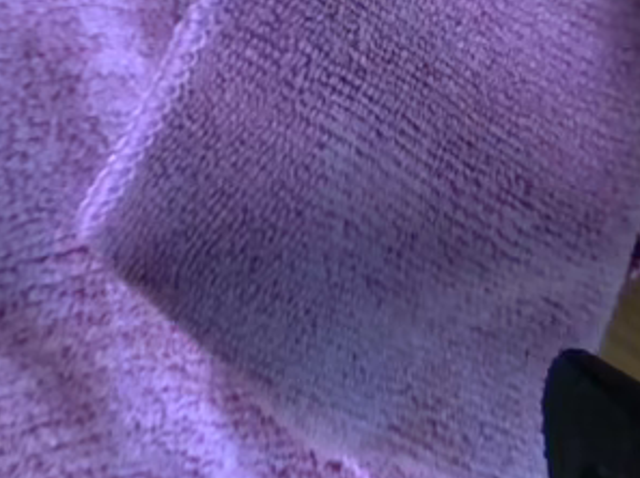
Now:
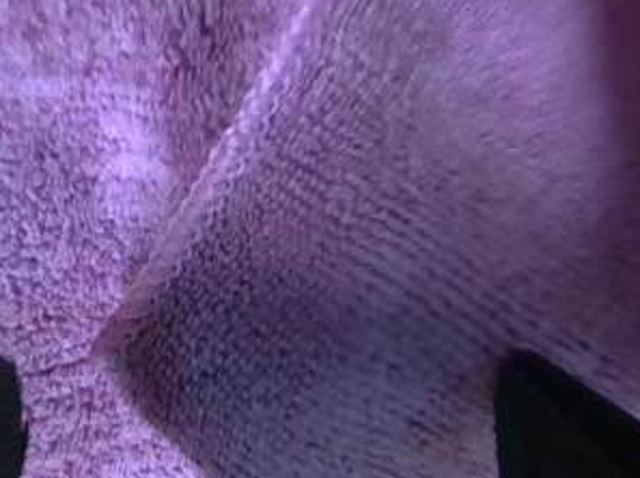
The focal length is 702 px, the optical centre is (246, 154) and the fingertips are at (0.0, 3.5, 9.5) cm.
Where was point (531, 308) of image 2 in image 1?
[474, 169]
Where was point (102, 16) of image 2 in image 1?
out of view
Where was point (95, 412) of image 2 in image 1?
[88, 298]
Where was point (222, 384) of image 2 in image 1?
[193, 241]
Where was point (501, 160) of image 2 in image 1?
[447, 37]
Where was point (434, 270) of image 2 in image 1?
[382, 131]
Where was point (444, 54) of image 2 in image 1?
out of view
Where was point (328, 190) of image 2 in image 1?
[282, 57]
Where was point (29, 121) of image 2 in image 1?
[15, 22]
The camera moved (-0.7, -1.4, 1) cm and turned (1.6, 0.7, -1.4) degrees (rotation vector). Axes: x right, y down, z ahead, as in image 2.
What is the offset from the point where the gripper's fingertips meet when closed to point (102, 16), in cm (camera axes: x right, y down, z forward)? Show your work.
In image 1: out of view, so can't triangulate
Depth by eye ≈ 11.2 cm
Right of the camera = (x − centre x) × depth ÷ focal length = (102 − 246) × 11.2 ÷ 702 = -2.3 cm
Down from the camera = (y − centre y) × depth ÷ focal length = (16 − 154) × 11.2 ÷ 702 = -2.2 cm
Offset = (right, down, depth) − fingertips = (-2.3, -2.2, 11.2) − (0.0, 3.5, 9.5) = (-2.3, -5.7, 1.7) cm
Between the fingers? no
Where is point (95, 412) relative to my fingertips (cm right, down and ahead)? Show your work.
In image 1: (88, 298)
Lens distortion: small
With the camera's turn undone = (88, 298) rotated by (-1.6, -0.7, 1.4) degrees = (74, 315)
Parallax in y = 315 − 412 = -97 px
Pixels from centre = 315 − 154 = 161 px
Depth = (focal length × move down − pixels from centre × move ahead) ÷ parallax = (702 × (-1.4) − 161 × 1) ÷ (-97) = (-982.8 − 161) ÷ (-97) = -1143.8 ÷ (-97) = 11.8 cm
Right of the camera = (x − centre x) × depth ÷ focal length = (95 − 246) × 11.8 ÷ 702 = -2.5 cm
Down from the camera = (y − centre y) × depth ÷ focal length = (412 − 154) × 11.8 ÷ 702 = 4.3 cm
Offset = (right, down, depth) − fingertips = (-2.5, 4.3, 11.8) − (0.0, 3.5, 9.5) = (-2.5, 0.8, 2.3) cm
Between the fingers? no
